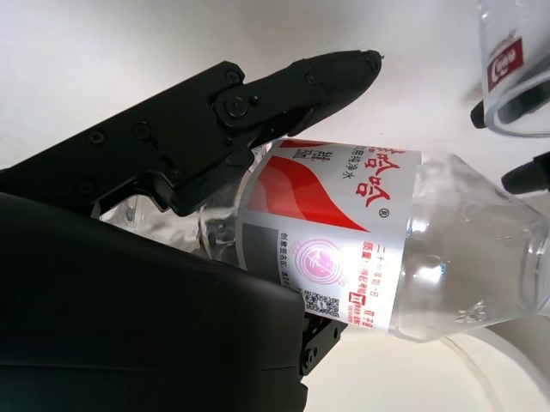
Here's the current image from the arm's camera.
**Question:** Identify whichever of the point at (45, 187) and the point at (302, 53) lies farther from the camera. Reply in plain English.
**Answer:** The point at (302, 53) is the more distant one.

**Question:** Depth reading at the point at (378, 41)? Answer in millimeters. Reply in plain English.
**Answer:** 204 mm from the camera.

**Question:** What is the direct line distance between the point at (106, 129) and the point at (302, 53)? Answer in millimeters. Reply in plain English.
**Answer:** Somewhere around 174 mm.

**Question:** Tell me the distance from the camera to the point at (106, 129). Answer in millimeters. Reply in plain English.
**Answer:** The camera is 69 mm from the point at (106, 129).

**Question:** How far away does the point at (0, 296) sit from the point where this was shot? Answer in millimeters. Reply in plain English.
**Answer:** 44 mm, roughly.

